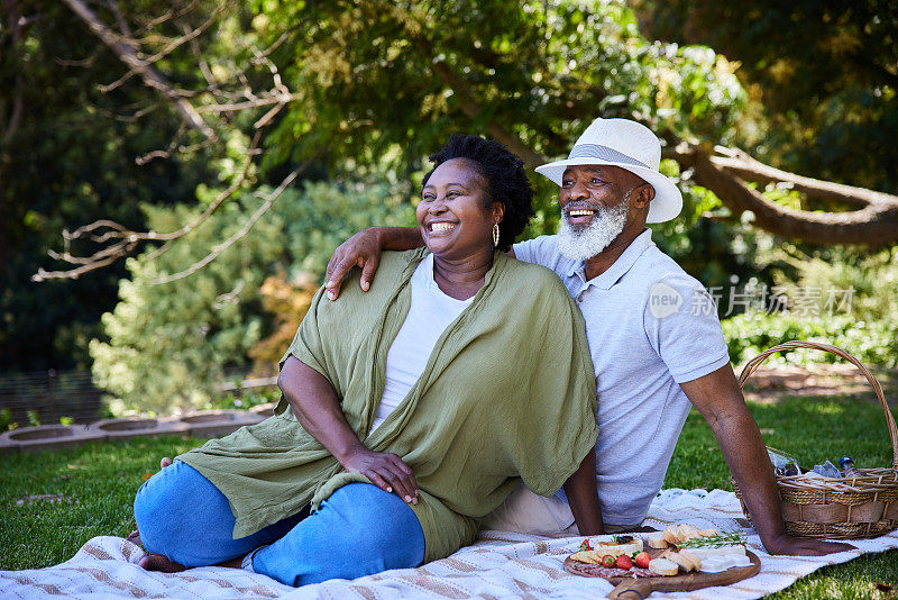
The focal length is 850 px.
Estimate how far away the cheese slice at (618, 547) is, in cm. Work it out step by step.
Endpoints: (592, 546), (644, 545)
Actual size ≈ 19.0 cm
Apparent size = √((644 − 592)² + (546 − 545)²) = 52 px
Distance = focal length × actual size ÷ apparent size = 850 × 19.0 ÷ 52 = 310.6 cm
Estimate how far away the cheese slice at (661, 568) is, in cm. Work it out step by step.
Endpoints: (648, 565), (678, 569)
Actual size ≈ 10.4 cm
Apparent size = √((678 − 648)² + (569 − 565)²) = 30 px
Distance = focal length × actual size ÷ apparent size = 850 × 10.4 ÷ 30 = 294.7 cm
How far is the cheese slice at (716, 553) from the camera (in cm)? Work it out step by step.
Endpoints: (687, 550), (745, 548)
Actual size ≈ 21.1 cm
Apparent size = √((745 − 687)² + (550 − 548)²) = 58 px
Distance = focal length × actual size ÷ apparent size = 850 × 21.1 ÷ 58 = 309.2 cm
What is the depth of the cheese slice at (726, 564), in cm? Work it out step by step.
Endpoints: (700, 568), (751, 562)
Actual size ≈ 18.2 cm
Apparent size = √((751 − 700)² + (568 − 562)²) = 51 px
Distance = focal length × actual size ÷ apparent size = 850 × 18.2 ÷ 51 = 303.3 cm
